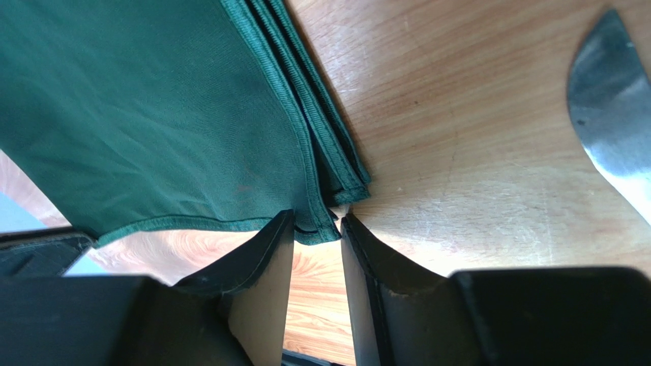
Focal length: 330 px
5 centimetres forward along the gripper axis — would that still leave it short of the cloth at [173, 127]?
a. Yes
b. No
b
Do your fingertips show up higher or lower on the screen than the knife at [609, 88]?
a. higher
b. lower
b
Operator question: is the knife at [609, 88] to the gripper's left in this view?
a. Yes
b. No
b
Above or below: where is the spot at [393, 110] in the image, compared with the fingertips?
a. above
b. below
a
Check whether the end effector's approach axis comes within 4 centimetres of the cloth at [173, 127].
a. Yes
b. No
b
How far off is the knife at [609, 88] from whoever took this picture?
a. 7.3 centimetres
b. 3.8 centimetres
a
